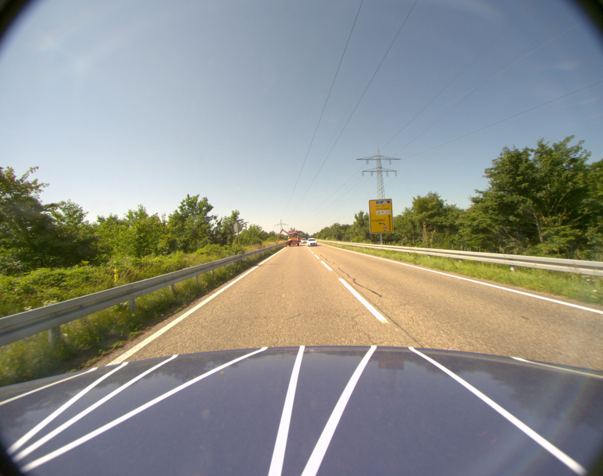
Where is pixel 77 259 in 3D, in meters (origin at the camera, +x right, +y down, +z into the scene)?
(-10.54, 0.88, 9.92)

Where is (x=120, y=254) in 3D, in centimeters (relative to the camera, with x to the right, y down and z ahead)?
(-1236, 98, 1438)

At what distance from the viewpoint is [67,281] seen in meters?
6.79

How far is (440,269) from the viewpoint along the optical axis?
8624 millimetres

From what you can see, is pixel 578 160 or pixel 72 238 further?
pixel 578 160

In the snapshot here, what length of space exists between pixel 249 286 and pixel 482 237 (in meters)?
19.9

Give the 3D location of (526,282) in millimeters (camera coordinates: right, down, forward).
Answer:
(5917, 1106, 5606)

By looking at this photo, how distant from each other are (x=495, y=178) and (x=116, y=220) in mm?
33694

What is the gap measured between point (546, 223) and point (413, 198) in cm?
1514

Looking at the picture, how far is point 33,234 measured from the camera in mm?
8968

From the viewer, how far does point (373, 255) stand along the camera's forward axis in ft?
53.1

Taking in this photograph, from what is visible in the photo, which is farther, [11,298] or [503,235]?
[503,235]

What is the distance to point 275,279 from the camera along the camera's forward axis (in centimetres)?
874

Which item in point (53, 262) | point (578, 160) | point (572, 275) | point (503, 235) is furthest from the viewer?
point (503, 235)

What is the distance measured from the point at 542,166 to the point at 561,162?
680 mm

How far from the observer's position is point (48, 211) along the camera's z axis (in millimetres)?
9808

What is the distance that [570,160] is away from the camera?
10.3m

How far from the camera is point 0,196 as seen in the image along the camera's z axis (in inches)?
329

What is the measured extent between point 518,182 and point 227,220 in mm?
33038

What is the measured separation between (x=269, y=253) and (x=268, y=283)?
42.5ft

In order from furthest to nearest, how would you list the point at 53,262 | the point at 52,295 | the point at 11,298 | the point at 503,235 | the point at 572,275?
1. the point at 503,235
2. the point at 53,262
3. the point at 52,295
4. the point at 11,298
5. the point at 572,275

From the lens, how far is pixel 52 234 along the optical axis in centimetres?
920
